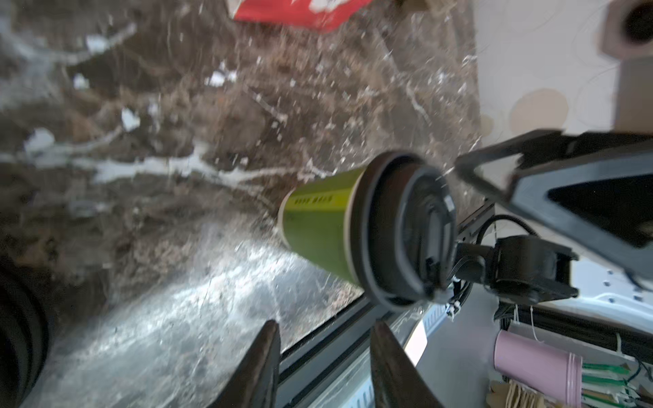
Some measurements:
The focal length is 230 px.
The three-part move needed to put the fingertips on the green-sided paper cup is 2.2 cm to the right, 3.0 cm up and 3.5 cm forward.
